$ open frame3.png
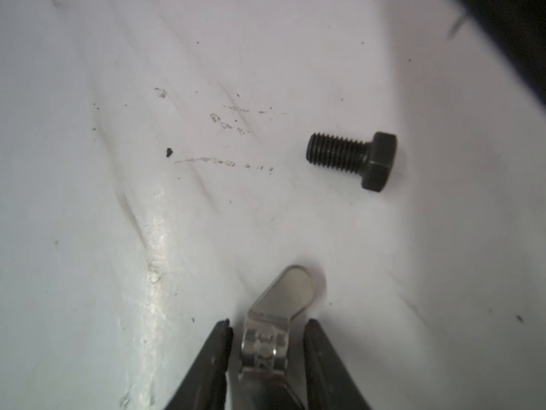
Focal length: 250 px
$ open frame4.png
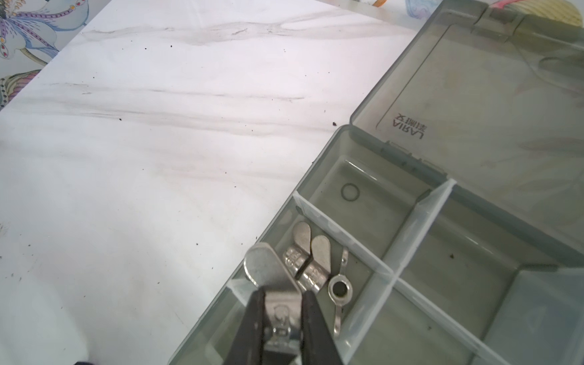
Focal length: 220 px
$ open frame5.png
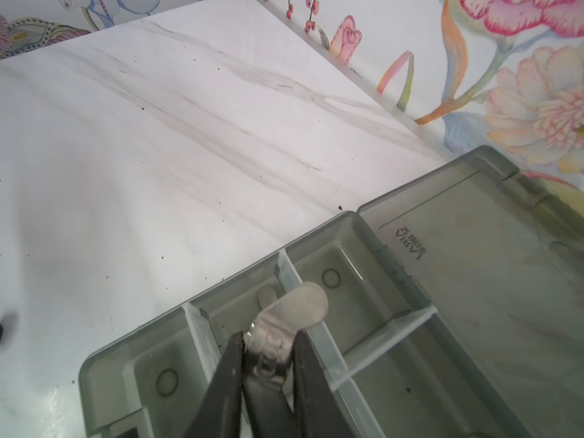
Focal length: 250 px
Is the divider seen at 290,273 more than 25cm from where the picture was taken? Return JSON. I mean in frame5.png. {"value": false}
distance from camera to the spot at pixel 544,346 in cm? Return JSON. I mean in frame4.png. {"value_cm": 11.9}
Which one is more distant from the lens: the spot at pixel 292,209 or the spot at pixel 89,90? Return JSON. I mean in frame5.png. {"value": "spot at pixel 89,90"}
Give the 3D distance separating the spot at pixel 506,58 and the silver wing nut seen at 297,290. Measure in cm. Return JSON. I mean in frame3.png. {"value_cm": 14.8}
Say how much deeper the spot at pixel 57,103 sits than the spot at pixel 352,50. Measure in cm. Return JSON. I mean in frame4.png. {"value_cm": 4.9}
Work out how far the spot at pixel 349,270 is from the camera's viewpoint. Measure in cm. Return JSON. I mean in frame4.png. {"value_cm": 17.9}
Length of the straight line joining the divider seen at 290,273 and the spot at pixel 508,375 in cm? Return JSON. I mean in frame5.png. {"value_cm": 17.0}
